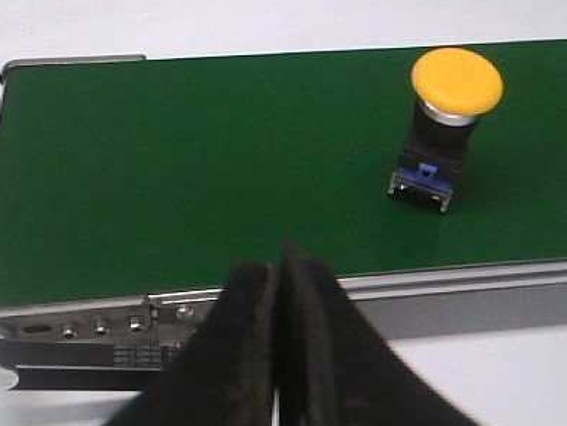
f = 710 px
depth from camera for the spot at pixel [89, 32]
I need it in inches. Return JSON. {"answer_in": 20.0}
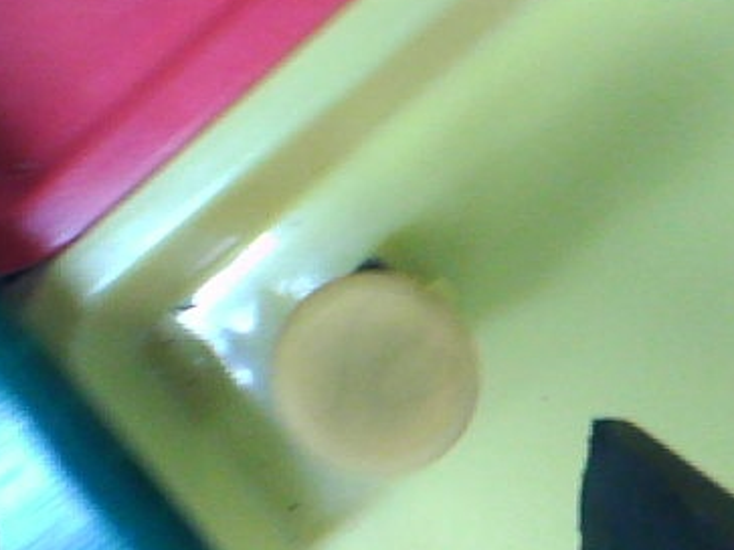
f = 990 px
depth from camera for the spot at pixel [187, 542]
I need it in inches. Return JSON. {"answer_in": 7.8}
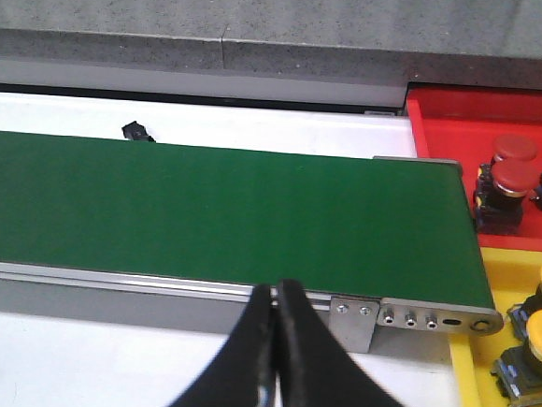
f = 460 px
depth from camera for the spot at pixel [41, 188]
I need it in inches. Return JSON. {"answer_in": 15.4}
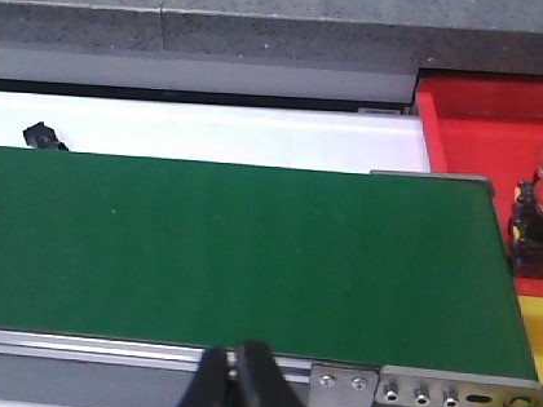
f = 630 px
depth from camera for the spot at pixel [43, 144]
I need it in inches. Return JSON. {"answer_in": 21.1}
